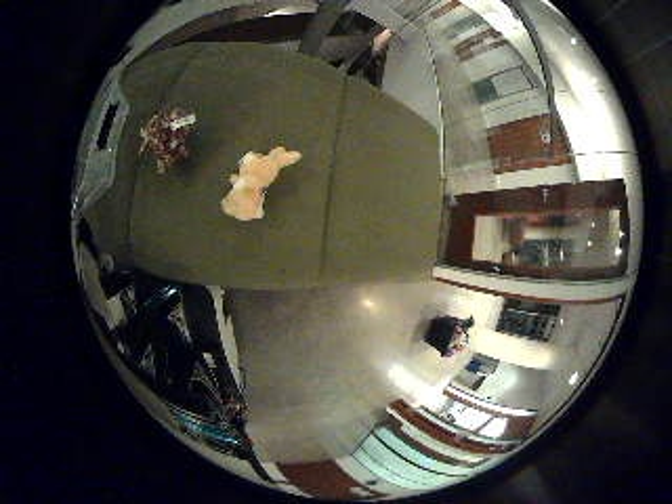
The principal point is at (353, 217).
foreground pick, the cream plush animal located at (259, 181) vs the green table located at (358, 211) = The cream plush animal.
the point at (387, 290) camera range = 108.9 centimetres.
depth separation the point at (263, 101) to the point at (261, 318) = 34.9 centimetres.
sensor-to-point at (257, 318) distance = 66.6 centimetres.
